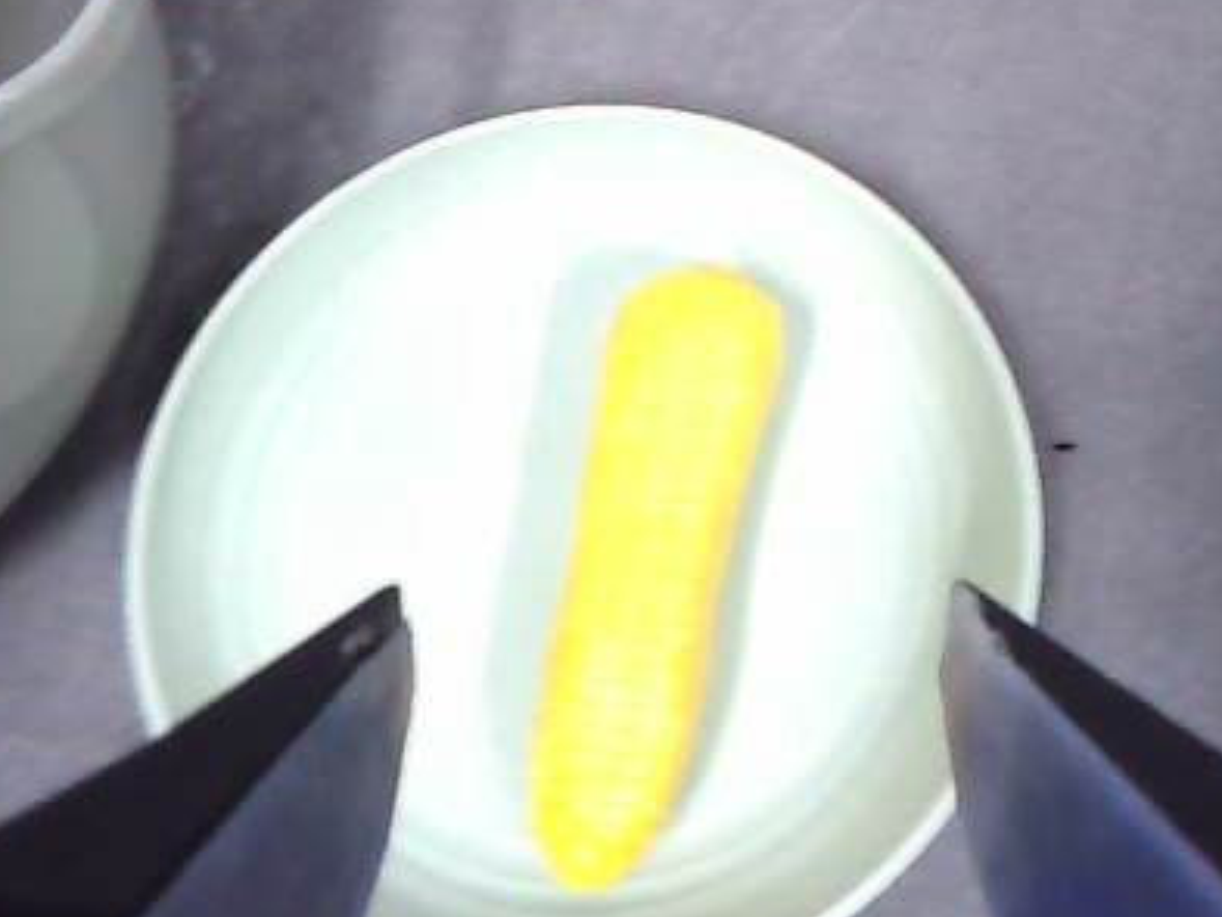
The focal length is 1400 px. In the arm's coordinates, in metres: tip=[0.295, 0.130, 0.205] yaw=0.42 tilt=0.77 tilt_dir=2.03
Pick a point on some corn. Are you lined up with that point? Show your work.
Corn: at (694, 340)
Where the gripper would land if lowered vertically: (701, 803)
Gap right in the image ≈ -0.001 m
Gap up in the image ≈ 0.091 m
Image right, in the arm's axes = (cos(yaw), sin(yaw)) = (cos(0.42), sin(0.42)) = (0.913, 0.408)
Image up, in the arm's axes = (-sin(yaw), cos(yaw)) = (-0.408, 0.913)
Move = gap right × image right + gap up × image up = -0.001 × (0.913, 0.408) + 0.091 × (-0.408, 0.913) = (-0.038, 0.083) m
New position = tip + move = (0.295, 0.130) + (-0.038, 0.083) = (0.257, 0.213) m
Distance to move = √((-0.038)² + 0.083²) = 0.091 m
Lined up (within 0.02 m)? 0.091 ≥ 0.02, so no
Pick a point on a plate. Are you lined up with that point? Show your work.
Plate: at (368, 424)
Where the gripper would land if lowered vertically: (701, 803)
Gap right in the image ≈ -0.079 m
Gap up in the image ≈ 0.085 m
Image right, in the arm's axes = (cos(yaw), sin(yaw)) = (cos(0.42), sin(0.42)) = (0.913, 0.408)
Image up, in the arm's axes = (-sin(yaw), cos(yaw)) = (-0.408, 0.913)
Move = gap right × image right + gap up × image up = -0.079 × (0.913, 0.408) + 0.085 × (-0.408, 0.913) = (-0.107, 0.045) m
New position = tip + move = (0.295, 0.130) + (-0.107, 0.045) = (0.188, 0.175) m
Distance to move = √((-0.107)² + 0.045²) = 0.116 m
Lined up (within 0.02 m)? 0.116 ≥ 0.02, so no
